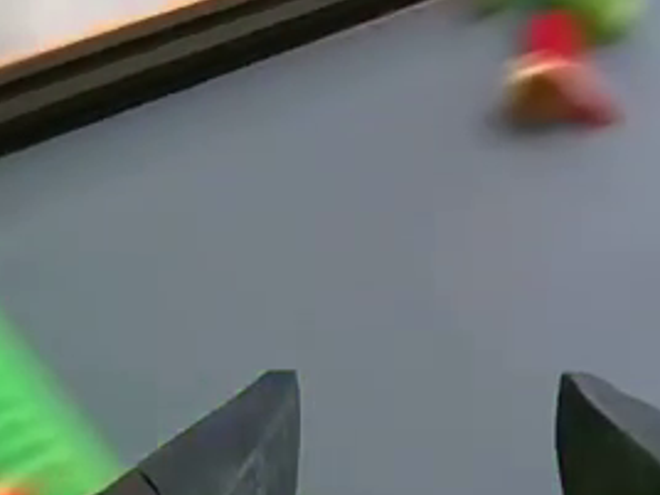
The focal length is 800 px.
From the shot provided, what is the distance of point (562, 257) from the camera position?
0.304m

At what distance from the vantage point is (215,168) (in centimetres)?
29.8

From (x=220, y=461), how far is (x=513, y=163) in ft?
0.854

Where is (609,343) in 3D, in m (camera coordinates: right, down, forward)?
(0.102, 0.035, 0.286)

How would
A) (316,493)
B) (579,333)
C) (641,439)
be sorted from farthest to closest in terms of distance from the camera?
(579,333)
(316,493)
(641,439)

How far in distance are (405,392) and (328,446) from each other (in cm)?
3.3

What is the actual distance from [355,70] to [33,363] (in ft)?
0.539

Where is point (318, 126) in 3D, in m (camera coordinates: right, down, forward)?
(-0.004, -0.046, 0.311)

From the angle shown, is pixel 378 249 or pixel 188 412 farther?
pixel 378 249

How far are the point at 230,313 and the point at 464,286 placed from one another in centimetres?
8.7

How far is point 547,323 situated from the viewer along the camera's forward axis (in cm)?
29.4

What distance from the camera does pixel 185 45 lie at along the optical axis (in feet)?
0.964

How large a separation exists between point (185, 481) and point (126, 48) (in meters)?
0.246

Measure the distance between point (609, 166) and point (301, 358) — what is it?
148 millimetres

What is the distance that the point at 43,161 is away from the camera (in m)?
0.288

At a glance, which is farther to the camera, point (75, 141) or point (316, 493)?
point (75, 141)

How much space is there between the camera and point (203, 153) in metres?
0.300

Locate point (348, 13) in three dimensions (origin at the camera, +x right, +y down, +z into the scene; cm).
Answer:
(0.8, -9.3, 32.0)

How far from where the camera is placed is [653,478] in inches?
2.96

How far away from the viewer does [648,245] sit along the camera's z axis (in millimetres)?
305

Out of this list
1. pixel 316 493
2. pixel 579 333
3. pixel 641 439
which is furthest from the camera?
pixel 579 333

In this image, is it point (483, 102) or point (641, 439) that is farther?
point (483, 102)

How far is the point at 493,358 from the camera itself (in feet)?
0.942
